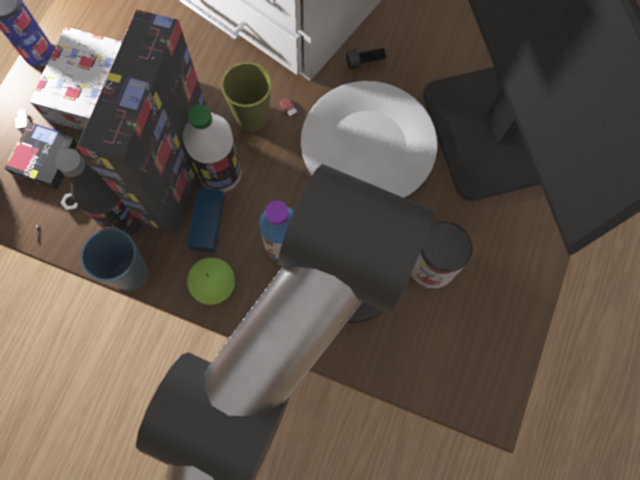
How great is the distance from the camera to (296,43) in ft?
3.127

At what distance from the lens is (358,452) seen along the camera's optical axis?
150.3cm

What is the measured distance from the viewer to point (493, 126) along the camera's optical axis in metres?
1.015

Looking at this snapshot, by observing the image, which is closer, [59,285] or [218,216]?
[218,216]

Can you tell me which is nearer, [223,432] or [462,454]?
[223,432]

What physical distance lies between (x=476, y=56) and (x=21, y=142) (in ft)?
2.506

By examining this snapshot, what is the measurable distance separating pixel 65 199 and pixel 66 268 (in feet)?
0.356

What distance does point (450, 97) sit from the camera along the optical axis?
1035 mm

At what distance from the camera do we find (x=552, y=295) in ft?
3.121

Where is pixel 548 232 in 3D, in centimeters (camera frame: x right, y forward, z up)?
(36.1, 98.0, 1.2)

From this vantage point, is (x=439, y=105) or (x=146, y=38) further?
(x=439, y=105)

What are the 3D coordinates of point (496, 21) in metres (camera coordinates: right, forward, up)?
(0.253, 0.889, 0.313)

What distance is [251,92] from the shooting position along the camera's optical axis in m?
1.006

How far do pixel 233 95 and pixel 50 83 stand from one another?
0.286 metres

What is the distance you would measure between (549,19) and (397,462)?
1101 mm

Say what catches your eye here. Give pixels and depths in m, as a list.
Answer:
- monitor (554,108): 0.790 m
- cup (114,259): 0.932 m

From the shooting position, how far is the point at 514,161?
100.3 centimetres

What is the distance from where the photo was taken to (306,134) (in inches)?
39.46
